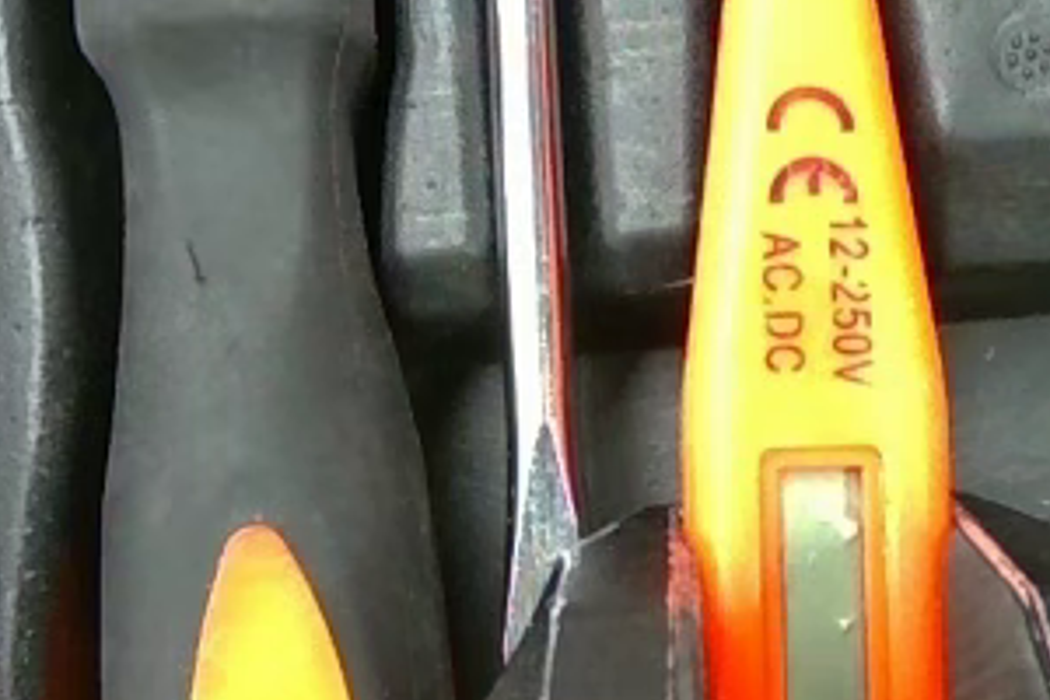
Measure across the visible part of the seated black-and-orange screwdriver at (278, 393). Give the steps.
Real size: about 1.9 cm
Opposite edges: (117, 408), (399, 382)
Apparent size = sqrt((399 - 117)^2 + (408 - 382)^2) = 283 px
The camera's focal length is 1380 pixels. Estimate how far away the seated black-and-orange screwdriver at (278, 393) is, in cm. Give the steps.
Depth = focal length * real size / apparent size = 1380 * 1.9 / 283 = 9.3 cm
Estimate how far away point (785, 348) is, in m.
0.093
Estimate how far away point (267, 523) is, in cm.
9.2
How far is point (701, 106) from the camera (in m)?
0.099
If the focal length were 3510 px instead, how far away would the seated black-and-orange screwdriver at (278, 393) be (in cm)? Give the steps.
Depth = focal length * real size / apparent size = 3510 * 1.9 / 283 = 23.6 cm
